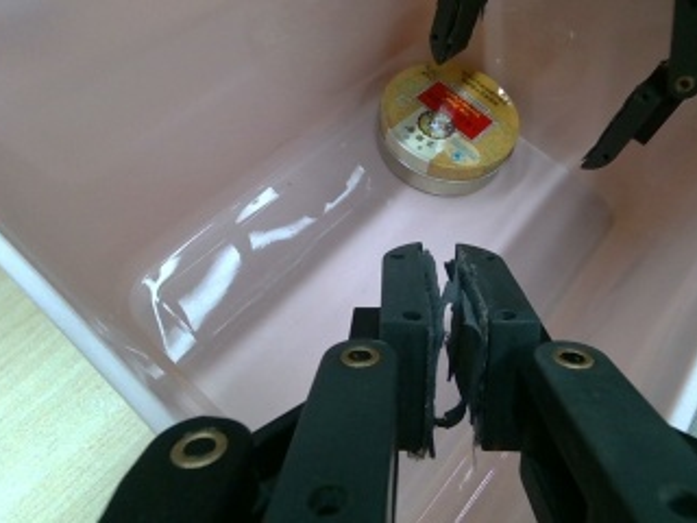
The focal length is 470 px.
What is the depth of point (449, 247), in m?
0.23
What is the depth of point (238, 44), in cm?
17.0
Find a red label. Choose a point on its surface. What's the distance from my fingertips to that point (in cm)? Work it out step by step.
Where the fingertips would meet: at (438, 293), depth: about 11.4 cm
Red label: at (438, 96), depth: about 23.6 cm
Forward = object depth - fingertip depth = 23.6 - 11.4 = 12.2 cm
Right of the fingertips: about 1.1 cm
Down from the fingertips: about -9.0 cm
Total distance = sqrt(forward^2 + right^2 + down^2) = sqrt(12.2^2 + 1.1^2 + (-9.0)^2) = 15.2 cm
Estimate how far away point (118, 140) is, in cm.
15.6
